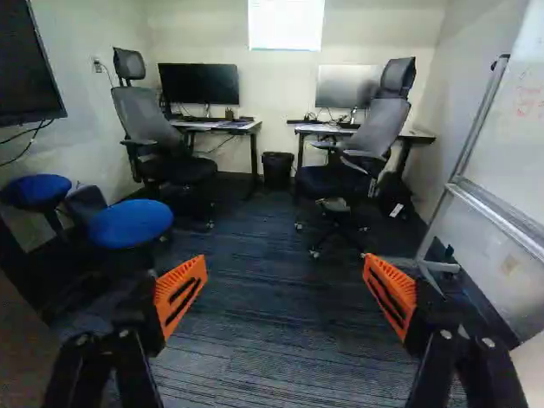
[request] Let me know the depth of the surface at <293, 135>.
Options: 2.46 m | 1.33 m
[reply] 2.46 m
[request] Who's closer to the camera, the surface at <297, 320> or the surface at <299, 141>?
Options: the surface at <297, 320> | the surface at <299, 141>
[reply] the surface at <297, 320>
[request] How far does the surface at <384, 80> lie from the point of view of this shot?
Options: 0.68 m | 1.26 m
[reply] 1.26 m
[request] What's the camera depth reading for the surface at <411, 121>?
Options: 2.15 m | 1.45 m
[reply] 2.15 m
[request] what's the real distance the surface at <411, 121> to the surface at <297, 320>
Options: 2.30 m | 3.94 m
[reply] 2.30 m
